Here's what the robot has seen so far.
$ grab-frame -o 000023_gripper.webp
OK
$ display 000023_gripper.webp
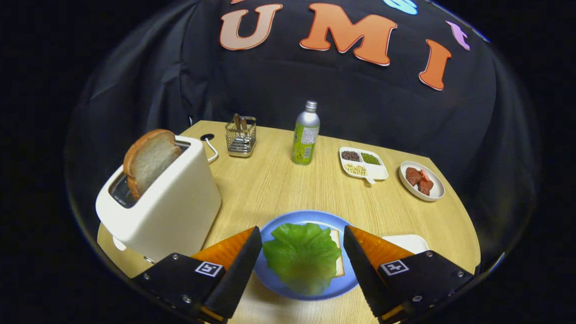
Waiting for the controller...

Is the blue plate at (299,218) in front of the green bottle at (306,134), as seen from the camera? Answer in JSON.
{"result": true}

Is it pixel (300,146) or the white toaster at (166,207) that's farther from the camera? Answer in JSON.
{"result": "pixel (300,146)"}

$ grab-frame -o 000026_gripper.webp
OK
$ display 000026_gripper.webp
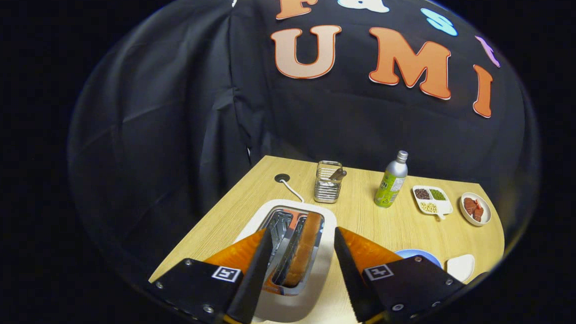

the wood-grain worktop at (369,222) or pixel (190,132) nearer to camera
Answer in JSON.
{"result": "wood-grain worktop at (369,222)"}

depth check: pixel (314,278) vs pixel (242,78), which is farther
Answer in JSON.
{"result": "pixel (242,78)"}

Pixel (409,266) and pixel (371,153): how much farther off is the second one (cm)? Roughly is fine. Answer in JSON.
{"result_cm": 61}

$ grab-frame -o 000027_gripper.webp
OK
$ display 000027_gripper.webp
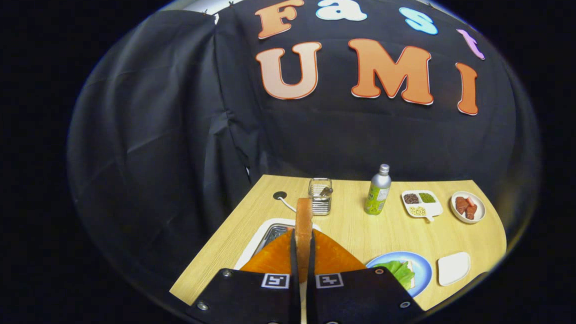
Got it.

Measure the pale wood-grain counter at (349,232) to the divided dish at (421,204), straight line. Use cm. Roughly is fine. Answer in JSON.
{"result_cm": 31}

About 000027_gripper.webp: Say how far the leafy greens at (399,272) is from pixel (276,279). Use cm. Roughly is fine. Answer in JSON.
{"result_cm": 38}

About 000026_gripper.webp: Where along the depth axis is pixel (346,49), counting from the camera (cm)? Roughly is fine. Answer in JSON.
{"result_cm": 46}

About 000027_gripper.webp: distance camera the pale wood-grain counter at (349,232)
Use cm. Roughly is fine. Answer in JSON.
{"result_cm": 41}

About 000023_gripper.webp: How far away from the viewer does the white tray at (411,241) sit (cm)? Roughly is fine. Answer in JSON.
{"result_cm": 25}

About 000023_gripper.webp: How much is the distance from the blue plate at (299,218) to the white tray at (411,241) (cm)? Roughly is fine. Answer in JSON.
{"result_cm": 27}

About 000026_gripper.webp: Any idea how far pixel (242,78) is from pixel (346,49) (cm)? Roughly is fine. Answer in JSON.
{"result_cm": 52}

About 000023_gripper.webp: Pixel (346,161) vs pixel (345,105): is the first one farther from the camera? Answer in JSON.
{"result": false}

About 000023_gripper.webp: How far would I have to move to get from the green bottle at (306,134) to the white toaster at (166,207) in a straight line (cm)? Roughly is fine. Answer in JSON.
{"result_cm": 35}

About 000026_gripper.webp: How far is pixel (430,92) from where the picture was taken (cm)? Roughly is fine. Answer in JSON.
{"result_cm": 40}

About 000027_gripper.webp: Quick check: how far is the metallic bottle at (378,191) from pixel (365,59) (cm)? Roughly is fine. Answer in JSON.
{"result_cm": 57}

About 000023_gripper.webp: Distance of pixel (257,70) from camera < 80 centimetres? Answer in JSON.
{"result": true}

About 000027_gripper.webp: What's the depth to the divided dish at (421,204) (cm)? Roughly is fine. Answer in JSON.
{"result_cm": 43}

